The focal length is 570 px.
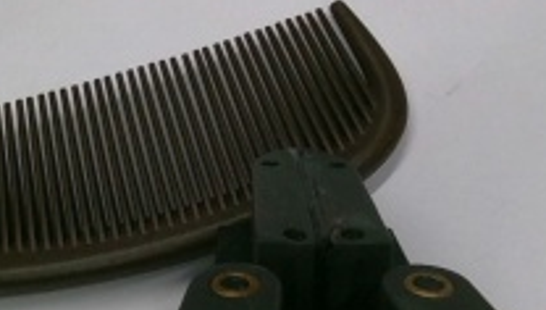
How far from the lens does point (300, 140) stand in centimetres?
11.2

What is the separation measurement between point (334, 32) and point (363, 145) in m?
0.03

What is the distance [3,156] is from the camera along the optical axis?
11.5 cm

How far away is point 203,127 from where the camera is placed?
4.54 inches

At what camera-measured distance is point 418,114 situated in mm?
124

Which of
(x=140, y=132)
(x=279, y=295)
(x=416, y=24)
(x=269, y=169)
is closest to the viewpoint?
(x=279, y=295)

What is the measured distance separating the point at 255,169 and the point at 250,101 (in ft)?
0.09

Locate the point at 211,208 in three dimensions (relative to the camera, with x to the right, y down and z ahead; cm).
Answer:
(-1.1, 1.0, 10.4)

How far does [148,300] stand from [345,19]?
0.254 ft

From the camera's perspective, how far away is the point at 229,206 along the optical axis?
103mm

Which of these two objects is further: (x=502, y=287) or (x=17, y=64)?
(x=17, y=64)

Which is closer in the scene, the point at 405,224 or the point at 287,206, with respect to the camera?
the point at 287,206

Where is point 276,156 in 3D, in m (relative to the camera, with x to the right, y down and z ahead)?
(0.001, 0.000, 0.100)

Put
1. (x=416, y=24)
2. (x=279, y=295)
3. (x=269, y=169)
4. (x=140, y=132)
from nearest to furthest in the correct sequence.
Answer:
(x=279, y=295)
(x=269, y=169)
(x=140, y=132)
(x=416, y=24)

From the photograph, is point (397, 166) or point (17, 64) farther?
point (17, 64)

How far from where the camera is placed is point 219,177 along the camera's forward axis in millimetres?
107

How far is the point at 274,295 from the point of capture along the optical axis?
0.215 feet

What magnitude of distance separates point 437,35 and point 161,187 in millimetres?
75

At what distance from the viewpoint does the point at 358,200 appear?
86mm

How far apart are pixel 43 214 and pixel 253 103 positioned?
0.05 m

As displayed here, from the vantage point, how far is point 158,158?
0.362 ft

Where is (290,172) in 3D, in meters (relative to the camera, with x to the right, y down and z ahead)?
(0.003, 0.003, 0.094)

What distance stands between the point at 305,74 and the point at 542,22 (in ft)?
0.19
